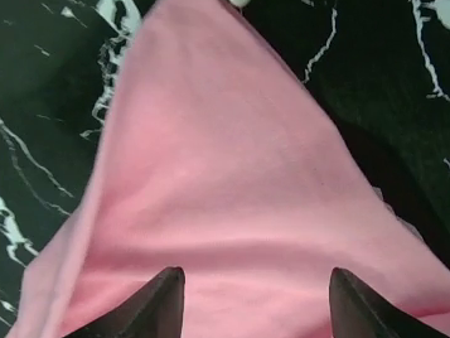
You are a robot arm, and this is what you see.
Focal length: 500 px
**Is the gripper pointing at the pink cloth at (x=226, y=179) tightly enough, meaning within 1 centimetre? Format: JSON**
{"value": false}

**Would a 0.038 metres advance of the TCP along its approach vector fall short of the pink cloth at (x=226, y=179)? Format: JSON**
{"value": true}

